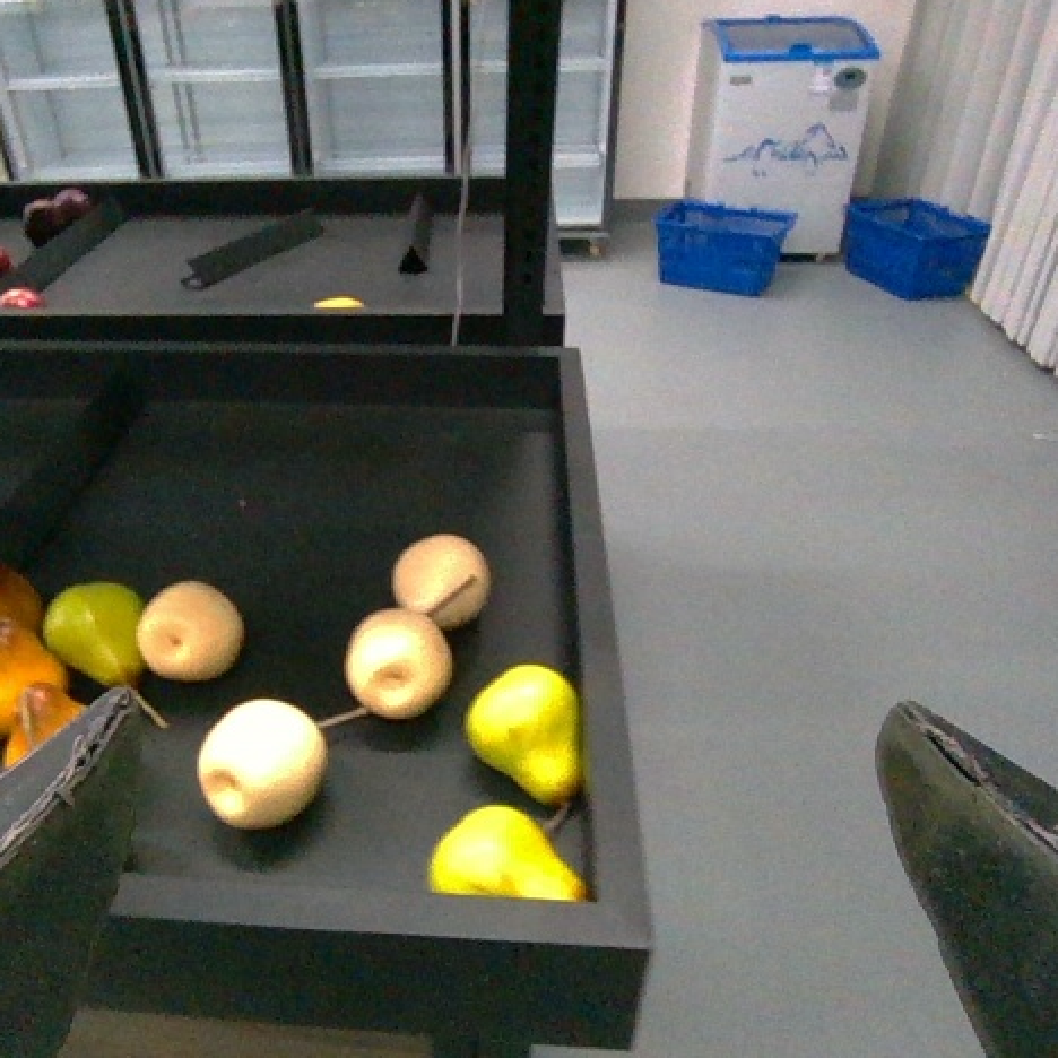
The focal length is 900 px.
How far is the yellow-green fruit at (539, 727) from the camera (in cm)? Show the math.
Actual span ≈ 7.0 cm
Endpoints: (507, 772), (570, 684)
Span in the image = sqrt((570 - 507)^2 + (772 - 684)^2) = 108 px
Depth = focal length * actual span / span in the image = 900 * 7.0 / 108 = 58.3 cm
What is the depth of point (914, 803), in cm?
9.4
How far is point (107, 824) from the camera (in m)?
0.089
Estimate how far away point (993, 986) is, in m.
0.083
